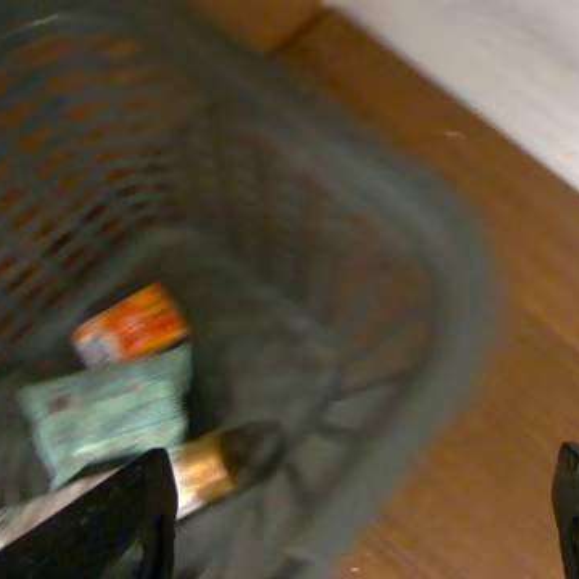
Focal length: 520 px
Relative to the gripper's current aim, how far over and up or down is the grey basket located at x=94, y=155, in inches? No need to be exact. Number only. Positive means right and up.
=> -7, 0
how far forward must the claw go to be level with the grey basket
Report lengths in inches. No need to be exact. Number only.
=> 11
